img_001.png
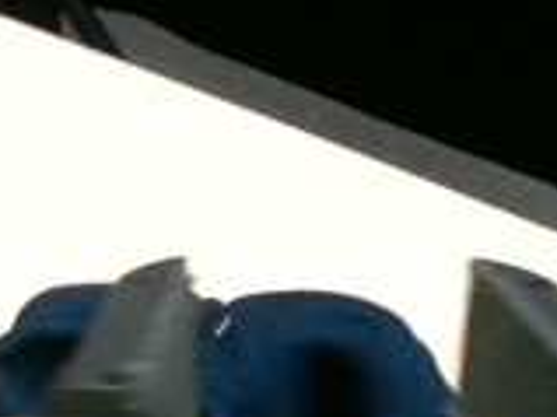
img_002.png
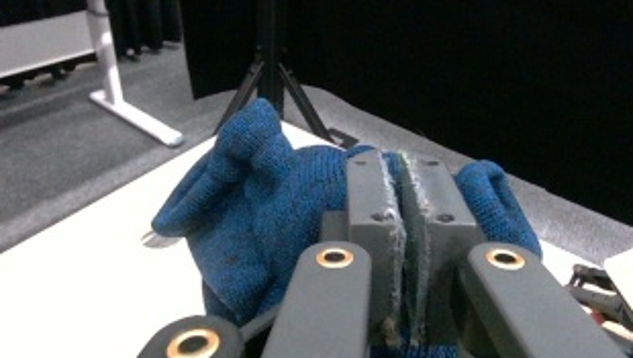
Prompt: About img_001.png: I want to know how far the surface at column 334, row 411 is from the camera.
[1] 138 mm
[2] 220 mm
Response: [2] 220 mm

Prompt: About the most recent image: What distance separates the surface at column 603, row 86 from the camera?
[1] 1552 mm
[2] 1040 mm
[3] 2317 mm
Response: [2] 1040 mm

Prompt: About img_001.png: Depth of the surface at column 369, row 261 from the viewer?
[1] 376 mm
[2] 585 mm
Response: [1] 376 mm

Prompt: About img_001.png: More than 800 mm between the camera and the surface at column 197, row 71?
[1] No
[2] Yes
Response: [2] Yes

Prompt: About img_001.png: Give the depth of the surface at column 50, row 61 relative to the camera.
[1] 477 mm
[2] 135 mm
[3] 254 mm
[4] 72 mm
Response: [1] 477 mm

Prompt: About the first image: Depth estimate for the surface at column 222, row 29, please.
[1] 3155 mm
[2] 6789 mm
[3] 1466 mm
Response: [3] 1466 mm

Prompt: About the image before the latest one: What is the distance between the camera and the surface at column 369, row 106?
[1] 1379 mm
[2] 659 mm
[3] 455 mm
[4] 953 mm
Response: [1] 1379 mm

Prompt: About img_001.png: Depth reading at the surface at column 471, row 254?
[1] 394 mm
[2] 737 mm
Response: [1] 394 mm

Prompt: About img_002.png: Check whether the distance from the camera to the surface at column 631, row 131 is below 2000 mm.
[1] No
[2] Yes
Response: [2] Yes

